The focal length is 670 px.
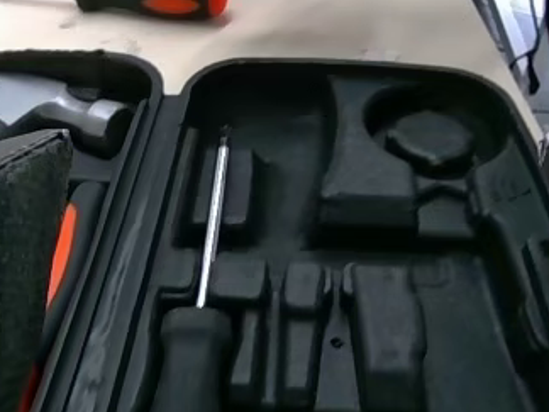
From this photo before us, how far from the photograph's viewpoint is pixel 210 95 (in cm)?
28.8

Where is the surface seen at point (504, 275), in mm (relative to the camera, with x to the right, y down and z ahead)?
(77, 23, 224)

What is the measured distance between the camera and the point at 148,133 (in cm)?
25.9

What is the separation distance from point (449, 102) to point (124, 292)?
16.4 centimetres

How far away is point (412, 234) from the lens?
242 millimetres

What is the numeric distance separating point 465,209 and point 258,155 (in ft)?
0.282

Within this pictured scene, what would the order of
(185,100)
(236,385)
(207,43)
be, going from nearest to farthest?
(236,385) < (185,100) < (207,43)

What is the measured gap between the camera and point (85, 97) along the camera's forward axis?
11.27 inches

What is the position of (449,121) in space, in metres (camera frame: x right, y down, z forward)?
(0.075, -0.036, 0.285)

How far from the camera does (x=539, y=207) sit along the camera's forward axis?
235 millimetres

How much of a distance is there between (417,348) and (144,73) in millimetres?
166

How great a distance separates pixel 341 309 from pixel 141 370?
0.223ft

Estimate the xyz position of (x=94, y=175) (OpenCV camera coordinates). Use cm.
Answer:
(-6.9, -1.2, 25.6)

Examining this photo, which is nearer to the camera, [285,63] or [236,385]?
[236,385]

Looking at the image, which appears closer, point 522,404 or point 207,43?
point 522,404

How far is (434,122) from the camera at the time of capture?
0.283 metres

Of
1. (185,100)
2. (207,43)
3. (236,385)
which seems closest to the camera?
(236,385)

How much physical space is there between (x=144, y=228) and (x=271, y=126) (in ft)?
0.292

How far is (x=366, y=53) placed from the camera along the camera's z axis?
0.367 m

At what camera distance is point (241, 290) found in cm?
21.2

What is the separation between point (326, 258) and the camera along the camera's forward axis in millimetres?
243
